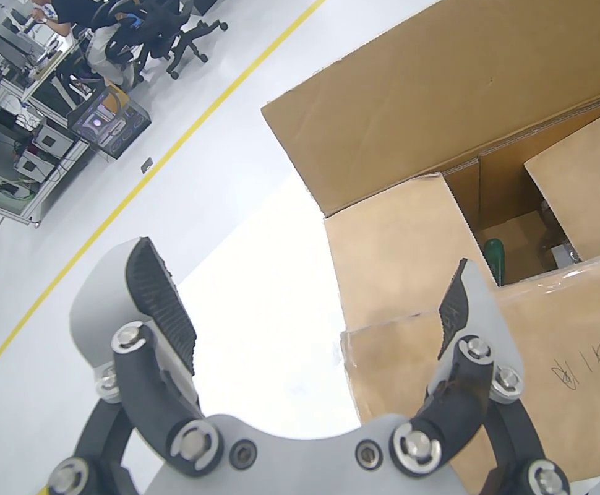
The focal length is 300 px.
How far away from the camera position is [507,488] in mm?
62

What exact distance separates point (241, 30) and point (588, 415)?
115.50 inches

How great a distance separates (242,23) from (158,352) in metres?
2.979

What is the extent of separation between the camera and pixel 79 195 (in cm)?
257.3

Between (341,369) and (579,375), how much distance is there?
0.902 ft

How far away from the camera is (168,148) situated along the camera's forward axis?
2.131 m

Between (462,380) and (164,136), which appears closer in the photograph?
(462,380)

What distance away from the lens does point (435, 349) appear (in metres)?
0.204

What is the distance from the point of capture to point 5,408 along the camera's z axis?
192.9cm

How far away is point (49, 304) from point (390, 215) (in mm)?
2698

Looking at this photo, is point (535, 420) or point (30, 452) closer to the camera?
point (535, 420)

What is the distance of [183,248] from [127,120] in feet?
4.921

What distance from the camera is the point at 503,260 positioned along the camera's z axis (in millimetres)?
336

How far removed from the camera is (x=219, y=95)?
6.814ft

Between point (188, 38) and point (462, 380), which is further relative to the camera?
point (188, 38)

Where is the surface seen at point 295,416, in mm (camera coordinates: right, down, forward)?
(-7, 233, 405)

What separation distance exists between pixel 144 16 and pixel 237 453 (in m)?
3.326

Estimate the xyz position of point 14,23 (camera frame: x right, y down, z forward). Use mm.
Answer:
(-3787, -2952, 3594)

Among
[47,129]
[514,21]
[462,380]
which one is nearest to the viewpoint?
[462,380]

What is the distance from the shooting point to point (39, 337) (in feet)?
6.636

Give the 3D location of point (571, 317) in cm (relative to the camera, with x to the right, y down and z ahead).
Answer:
(17.3, 4.4, 17.4)

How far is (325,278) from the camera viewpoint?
0.458 m

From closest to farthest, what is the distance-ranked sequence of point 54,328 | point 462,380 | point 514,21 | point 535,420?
1. point 462,380
2. point 535,420
3. point 514,21
4. point 54,328
